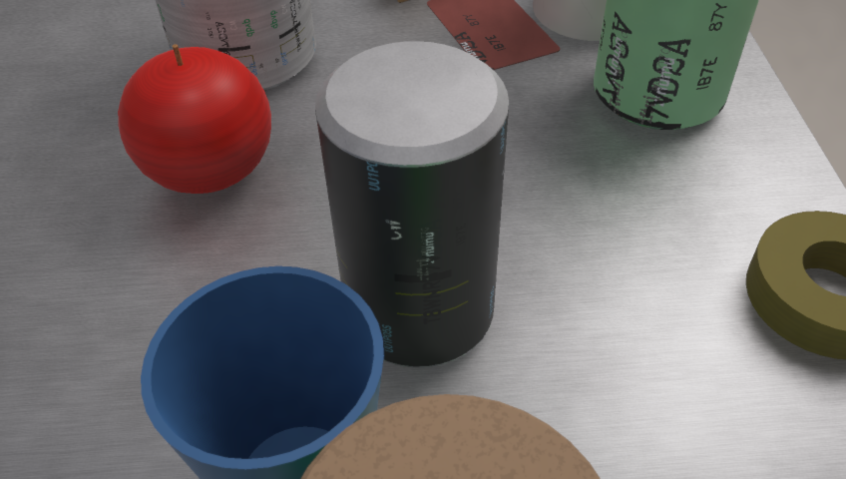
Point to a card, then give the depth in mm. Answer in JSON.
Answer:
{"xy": [494, 30], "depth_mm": 512}

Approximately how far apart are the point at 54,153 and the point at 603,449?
32.5cm

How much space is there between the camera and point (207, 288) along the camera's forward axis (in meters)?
0.26

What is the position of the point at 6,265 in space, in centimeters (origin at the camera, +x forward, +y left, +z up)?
(38.7, 19.9, -1.3)

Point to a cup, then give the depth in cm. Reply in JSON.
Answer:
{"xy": [262, 372], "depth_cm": 29.6}

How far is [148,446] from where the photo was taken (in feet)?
1.05

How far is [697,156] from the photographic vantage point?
16.91 inches

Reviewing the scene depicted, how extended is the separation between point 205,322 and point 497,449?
113mm

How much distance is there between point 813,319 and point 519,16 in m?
0.28

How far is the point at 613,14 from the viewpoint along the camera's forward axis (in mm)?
416

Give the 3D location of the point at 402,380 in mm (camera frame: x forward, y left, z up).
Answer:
(339, 9, -59)

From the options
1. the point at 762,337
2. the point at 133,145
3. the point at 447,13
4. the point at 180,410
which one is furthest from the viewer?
the point at 447,13

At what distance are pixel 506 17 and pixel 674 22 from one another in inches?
6.00

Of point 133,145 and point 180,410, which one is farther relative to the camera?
point 133,145

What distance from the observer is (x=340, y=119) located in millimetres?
264

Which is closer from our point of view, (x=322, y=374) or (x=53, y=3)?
(x=322, y=374)

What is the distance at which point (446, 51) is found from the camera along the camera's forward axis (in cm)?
28.9

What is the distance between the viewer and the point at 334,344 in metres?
0.28

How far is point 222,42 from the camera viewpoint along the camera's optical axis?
1.445 ft
